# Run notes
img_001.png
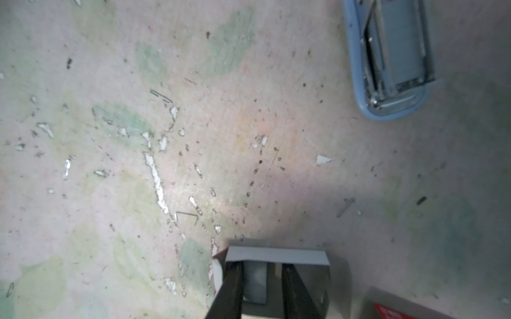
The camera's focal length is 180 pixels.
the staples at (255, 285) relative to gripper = 0.2 centimetres to the left, 0.4 centimetres down, 0.5 centimetres back
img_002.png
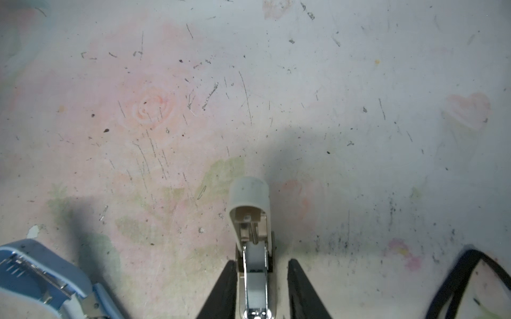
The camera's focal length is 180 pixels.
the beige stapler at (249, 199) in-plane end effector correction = 0.4 centimetres to the left, 3.8 centimetres up
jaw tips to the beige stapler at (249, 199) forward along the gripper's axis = 0.6 centimetres
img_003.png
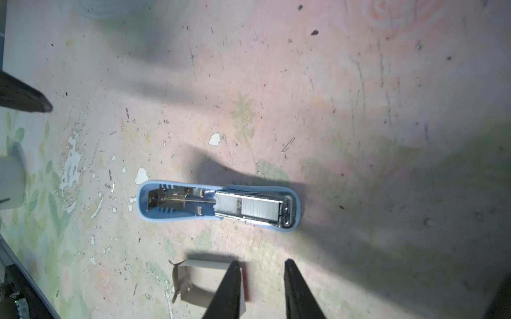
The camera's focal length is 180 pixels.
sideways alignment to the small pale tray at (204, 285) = 4.7 centimetres to the left
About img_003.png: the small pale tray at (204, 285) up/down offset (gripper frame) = 6.9 centimetres down
